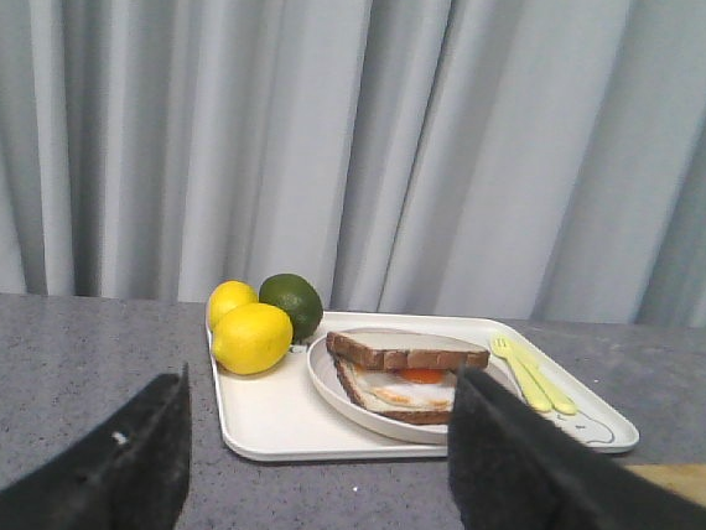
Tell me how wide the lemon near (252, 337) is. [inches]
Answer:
2.8 inches
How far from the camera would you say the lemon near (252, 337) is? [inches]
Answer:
21.5 inches
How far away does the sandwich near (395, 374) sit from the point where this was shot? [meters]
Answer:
0.546 meters
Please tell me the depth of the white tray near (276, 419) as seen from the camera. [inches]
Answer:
20.0 inches
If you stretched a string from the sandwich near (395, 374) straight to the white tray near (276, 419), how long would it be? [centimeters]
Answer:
11.5 centimeters
